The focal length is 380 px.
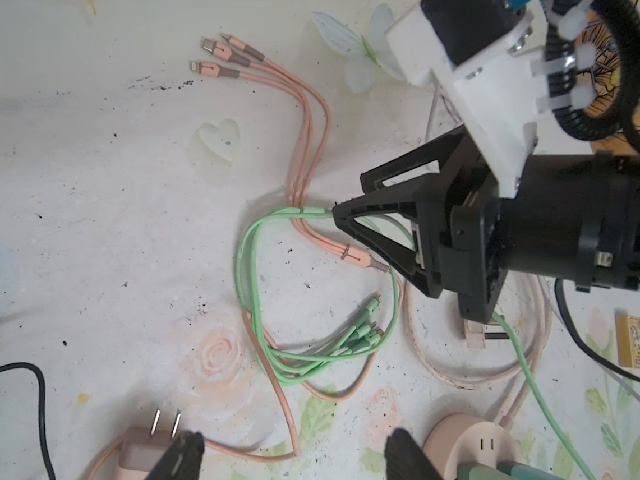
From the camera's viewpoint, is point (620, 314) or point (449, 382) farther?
point (620, 314)

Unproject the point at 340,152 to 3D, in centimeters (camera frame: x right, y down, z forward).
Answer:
(1.6, -7.6, 35.1)

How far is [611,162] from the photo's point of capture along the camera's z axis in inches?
6.94

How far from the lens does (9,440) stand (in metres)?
0.21

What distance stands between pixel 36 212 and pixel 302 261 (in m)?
0.19

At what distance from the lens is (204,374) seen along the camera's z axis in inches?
10.40

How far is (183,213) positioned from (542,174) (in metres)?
0.23

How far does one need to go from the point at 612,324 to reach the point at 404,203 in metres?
0.46

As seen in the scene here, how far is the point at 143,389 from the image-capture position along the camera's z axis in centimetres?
24.5

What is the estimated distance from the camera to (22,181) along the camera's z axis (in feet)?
0.75

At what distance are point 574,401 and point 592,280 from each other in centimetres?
34.8

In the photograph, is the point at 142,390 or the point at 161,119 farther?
the point at 161,119

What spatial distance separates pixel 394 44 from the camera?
172 mm

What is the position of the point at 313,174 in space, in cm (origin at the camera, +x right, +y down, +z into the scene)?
(-0.7, -5.4, 33.1)

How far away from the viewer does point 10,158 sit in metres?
0.23

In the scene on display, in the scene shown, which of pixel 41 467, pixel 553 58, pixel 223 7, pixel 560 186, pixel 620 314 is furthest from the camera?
pixel 620 314

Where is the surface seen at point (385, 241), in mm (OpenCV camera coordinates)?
(39, 1, 238)

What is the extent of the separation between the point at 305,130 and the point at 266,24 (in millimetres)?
96

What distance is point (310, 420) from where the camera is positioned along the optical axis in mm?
296

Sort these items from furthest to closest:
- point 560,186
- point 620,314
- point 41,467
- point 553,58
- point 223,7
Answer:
point 620,314 → point 223,7 → point 41,467 → point 560,186 → point 553,58

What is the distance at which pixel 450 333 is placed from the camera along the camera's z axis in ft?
1.24

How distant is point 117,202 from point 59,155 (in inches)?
1.81

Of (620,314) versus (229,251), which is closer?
(229,251)
